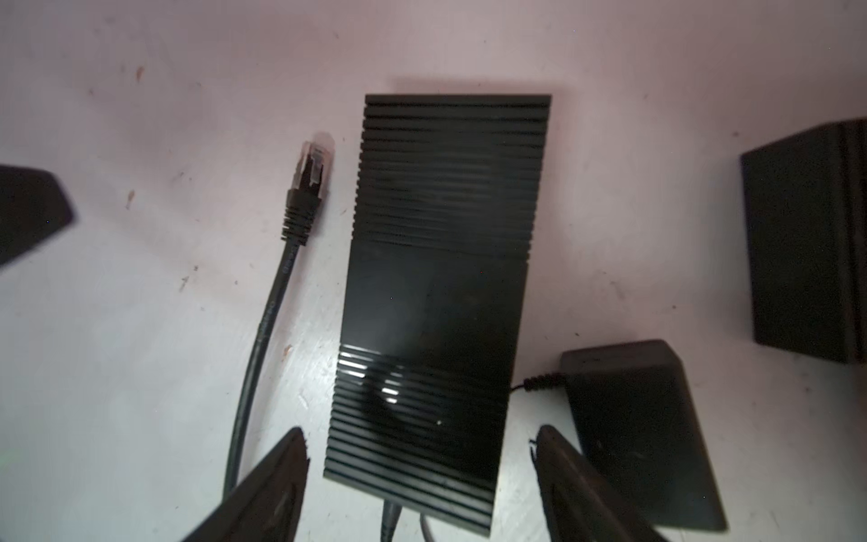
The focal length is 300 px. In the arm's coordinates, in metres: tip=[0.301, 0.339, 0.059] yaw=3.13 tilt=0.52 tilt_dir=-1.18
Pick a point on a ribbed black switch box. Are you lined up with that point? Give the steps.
Ribbed black switch box: pixel (441, 300)
Going straight down, the gripper lands at: (424, 415)
Error right in the image: about 0.007 m
Error up in the image: about 0.039 m
Image right, in the arm's axes = (cos(yaw), sin(yaw)) = (cos(3.13), sin(3.13)) = (-1.000, 0.012)
Image up, in the arm's axes = (-sin(yaw), cos(yaw)) = (-0.012, -1.000)
Move = error right * image right + error up * image up = 0.007 * (-1.000, 0.012) + 0.039 * (-0.012, -1.000) = (-0.007, -0.039) m
Goal = tip + move = (0.301, 0.339) + (-0.007, -0.039) = (0.294, 0.300) m
Length of the move = sqrt((-0.007)^2 + (-0.039)^2) = 0.040 m
Lined up (within 0.02 m)? 0.040 >= 0.02, so no
